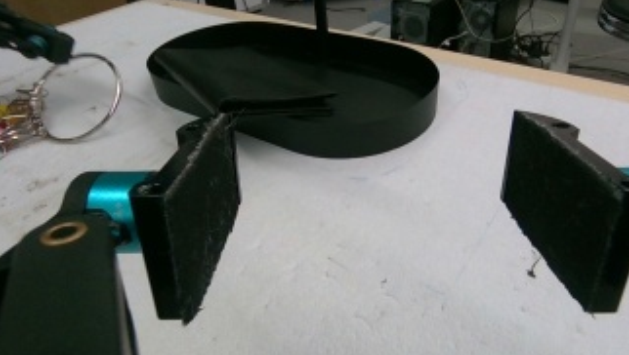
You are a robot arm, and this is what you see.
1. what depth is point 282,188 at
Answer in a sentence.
From the lens, point 282,188 is about 0.29 metres away.
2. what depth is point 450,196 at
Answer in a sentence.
From the lens, point 450,196 is about 0.27 metres away.
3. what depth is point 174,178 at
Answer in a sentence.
From the lens, point 174,178 is about 0.08 metres away.
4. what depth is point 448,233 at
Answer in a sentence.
From the lens, point 448,233 is about 0.24 metres away.
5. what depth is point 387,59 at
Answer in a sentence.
From the lens, point 387,59 is about 0.40 metres away.
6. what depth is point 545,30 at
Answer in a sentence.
From the lens, point 545,30 is about 2.02 metres away.
